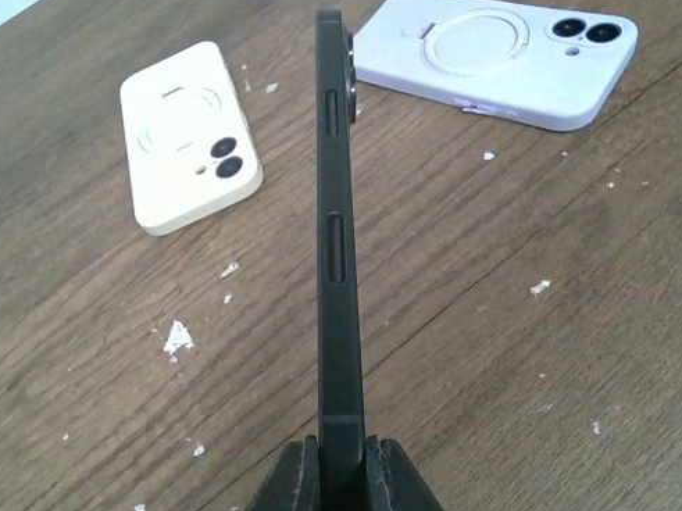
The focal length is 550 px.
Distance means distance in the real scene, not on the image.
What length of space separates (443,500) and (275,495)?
14.0 cm

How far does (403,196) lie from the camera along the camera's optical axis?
0.895 feet

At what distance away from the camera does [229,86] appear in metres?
0.34

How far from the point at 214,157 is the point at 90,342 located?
0.392ft

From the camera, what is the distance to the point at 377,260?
256 millimetres

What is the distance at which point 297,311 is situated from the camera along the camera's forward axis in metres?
0.25

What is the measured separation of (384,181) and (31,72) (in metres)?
0.35

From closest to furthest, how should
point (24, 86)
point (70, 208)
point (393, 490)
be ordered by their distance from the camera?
point (393, 490) → point (70, 208) → point (24, 86)

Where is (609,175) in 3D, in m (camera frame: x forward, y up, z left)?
(0.247, 0.036, -0.122)

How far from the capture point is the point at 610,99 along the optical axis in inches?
10.67

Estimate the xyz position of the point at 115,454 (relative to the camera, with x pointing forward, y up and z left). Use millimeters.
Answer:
(236, -88, 100)

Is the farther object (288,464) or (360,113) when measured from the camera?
(360,113)

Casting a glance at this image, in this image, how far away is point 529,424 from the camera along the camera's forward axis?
198mm

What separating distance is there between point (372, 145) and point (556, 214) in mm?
105

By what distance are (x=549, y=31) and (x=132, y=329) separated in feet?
0.88

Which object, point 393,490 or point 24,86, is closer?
point 393,490

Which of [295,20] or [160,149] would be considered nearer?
[160,149]

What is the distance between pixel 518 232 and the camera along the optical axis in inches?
9.59

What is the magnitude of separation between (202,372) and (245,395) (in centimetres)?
2.6

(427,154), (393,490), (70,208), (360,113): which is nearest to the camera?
(393,490)

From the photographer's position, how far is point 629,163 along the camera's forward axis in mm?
248

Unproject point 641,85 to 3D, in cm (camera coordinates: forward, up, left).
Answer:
(27.1, 8.4, -14.9)

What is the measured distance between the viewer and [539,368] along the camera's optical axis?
0.21 metres
